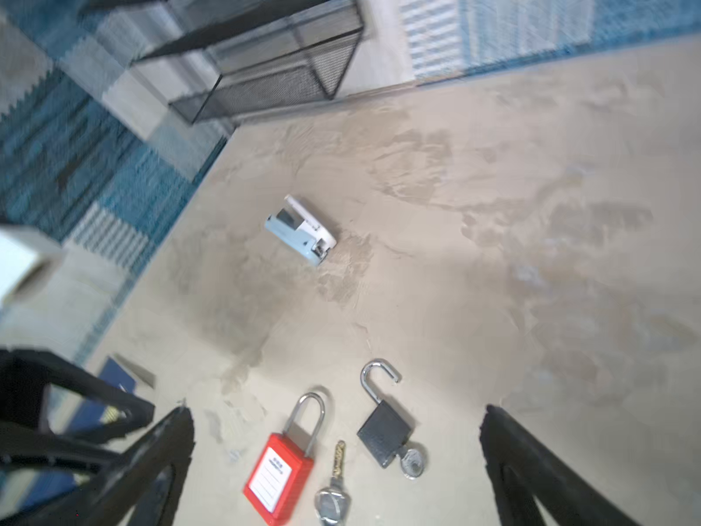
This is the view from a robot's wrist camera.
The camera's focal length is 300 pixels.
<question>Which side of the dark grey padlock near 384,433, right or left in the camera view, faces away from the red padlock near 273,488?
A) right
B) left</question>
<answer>A) right</answer>
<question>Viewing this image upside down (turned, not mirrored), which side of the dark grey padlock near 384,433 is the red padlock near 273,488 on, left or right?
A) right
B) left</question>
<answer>A) right</answer>
